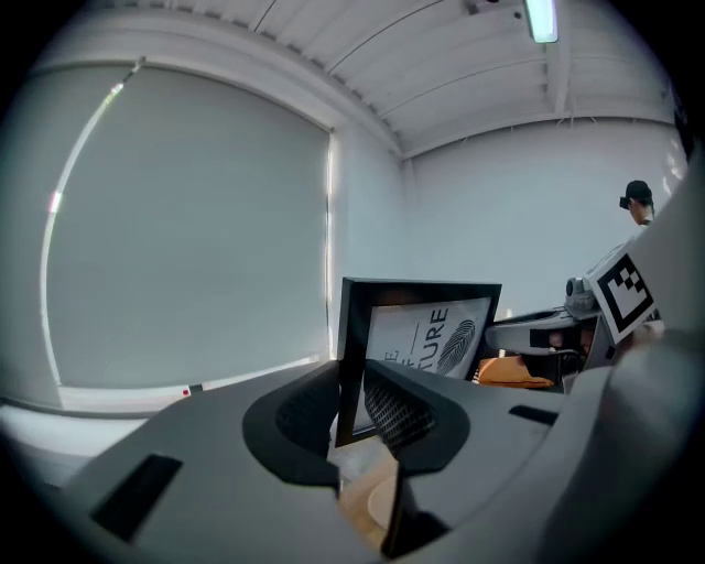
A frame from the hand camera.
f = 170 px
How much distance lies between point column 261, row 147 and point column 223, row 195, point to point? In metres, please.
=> 0.51
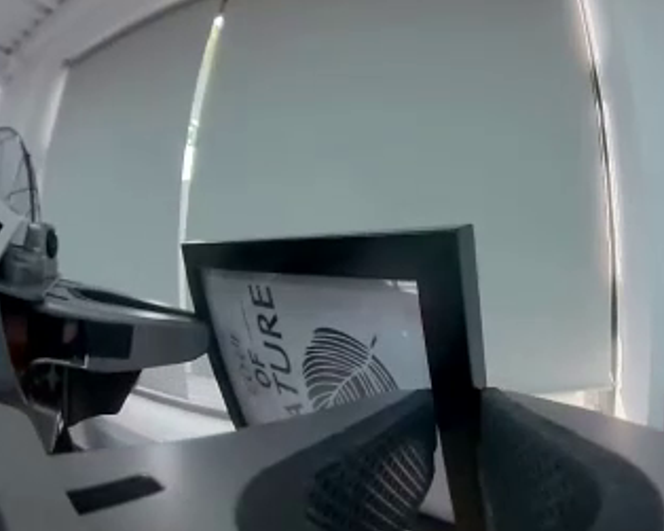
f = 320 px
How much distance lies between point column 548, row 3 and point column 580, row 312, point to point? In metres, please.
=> 1.43
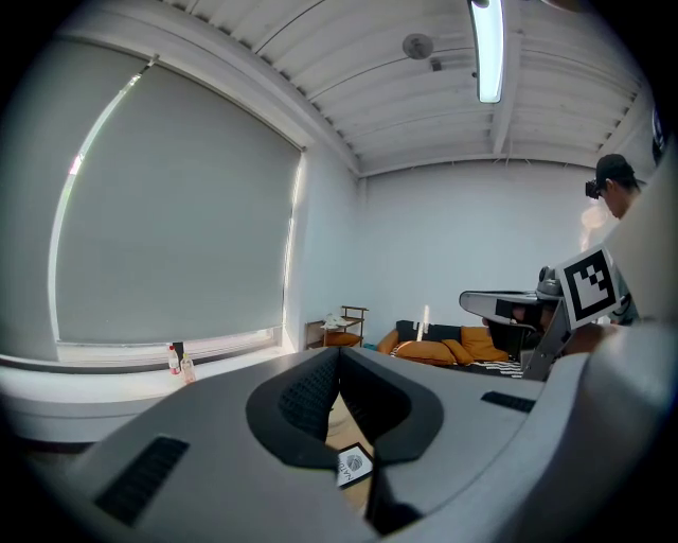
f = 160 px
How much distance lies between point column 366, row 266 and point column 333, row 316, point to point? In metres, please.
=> 1.09
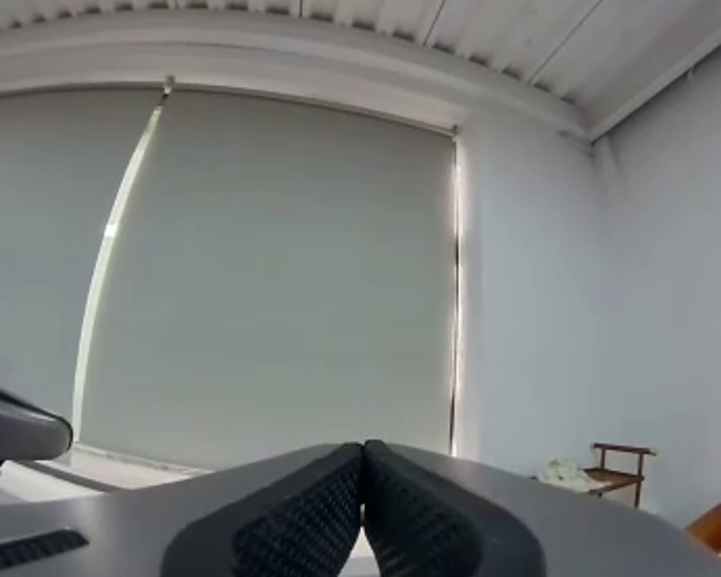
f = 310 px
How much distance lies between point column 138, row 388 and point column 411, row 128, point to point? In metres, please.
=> 2.25
